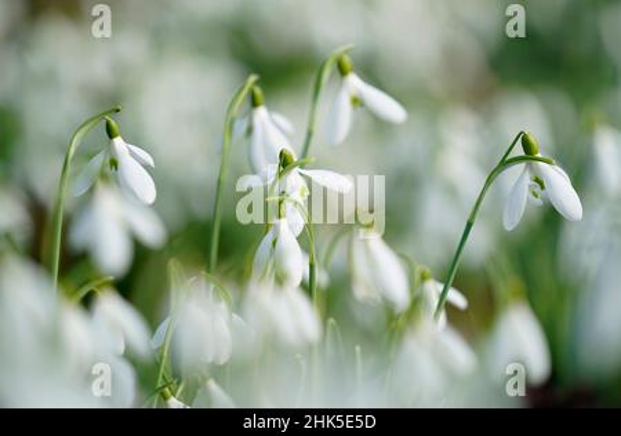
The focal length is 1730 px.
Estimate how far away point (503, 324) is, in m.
0.652
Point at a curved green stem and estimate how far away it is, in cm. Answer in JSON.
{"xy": [224, 164], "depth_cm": 53.2}
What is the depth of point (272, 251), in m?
0.504
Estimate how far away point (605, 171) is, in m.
0.702
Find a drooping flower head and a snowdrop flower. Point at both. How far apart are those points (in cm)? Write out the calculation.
Drooping flower head: pixel (540, 188), depth ≈ 52.6 cm
Snowdrop flower: pixel (298, 185), depth ≈ 50.7 cm
Gap across the image ≈ 7.3 cm
Depth gap = 52.6 − 50.7 = 1.9 cm
Distance = √(gap across the image² + depth gap²) = √(7.3² + 1.9²) = 7.5 cm
